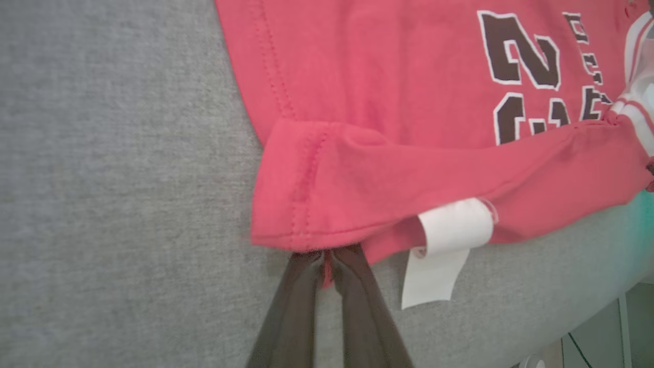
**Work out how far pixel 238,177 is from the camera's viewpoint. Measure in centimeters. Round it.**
9 cm

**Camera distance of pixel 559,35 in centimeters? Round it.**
16 cm

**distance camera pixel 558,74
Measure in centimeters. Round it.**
16 cm

